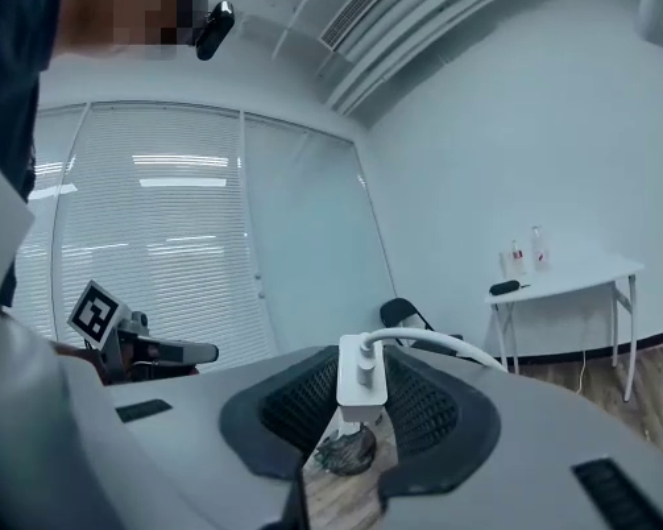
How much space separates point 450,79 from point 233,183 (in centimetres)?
196.3

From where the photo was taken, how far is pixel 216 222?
3.507 ft

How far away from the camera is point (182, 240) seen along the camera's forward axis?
958mm

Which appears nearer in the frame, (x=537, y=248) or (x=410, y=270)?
(x=537, y=248)

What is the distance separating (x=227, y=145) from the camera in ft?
3.790

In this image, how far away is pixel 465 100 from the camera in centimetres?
106.6

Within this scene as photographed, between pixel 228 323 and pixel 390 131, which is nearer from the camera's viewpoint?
pixel 228 323

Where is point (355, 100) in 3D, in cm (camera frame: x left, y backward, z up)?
(-19.3, -164.0, 167.8)

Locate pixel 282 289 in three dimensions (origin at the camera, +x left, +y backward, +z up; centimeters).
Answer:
(29.5, -120.6, -14.8)

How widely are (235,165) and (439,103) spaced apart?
1.750m

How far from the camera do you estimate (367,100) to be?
1905mm

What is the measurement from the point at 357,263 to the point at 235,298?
2.995 ft

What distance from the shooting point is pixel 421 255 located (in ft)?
5.521

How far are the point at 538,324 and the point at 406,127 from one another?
6.813 ft

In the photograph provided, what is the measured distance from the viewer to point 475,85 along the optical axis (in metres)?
0.961

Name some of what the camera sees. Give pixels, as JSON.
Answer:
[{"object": "charger", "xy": [360, 376]}]

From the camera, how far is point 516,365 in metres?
1.047

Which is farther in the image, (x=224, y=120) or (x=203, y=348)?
(x=224, y=120)
